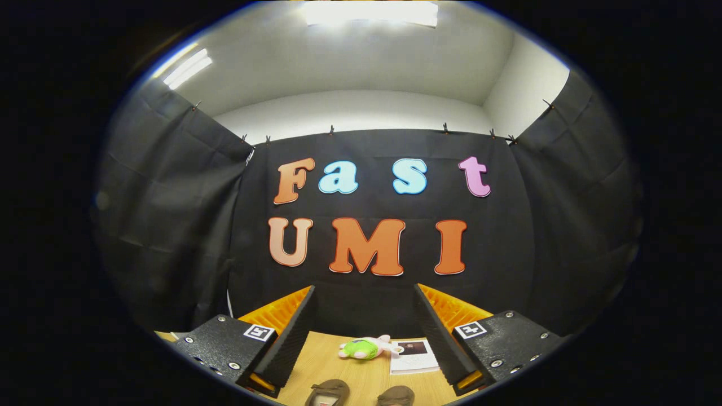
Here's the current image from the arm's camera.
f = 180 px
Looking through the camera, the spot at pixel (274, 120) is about 173.9 cm away.
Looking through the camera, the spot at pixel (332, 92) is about 188.8 cm away.
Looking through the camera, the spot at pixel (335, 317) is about 75.9 cm away.
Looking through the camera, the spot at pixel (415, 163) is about 101.0 cm away.
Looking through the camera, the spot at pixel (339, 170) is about 106.7 cm away.
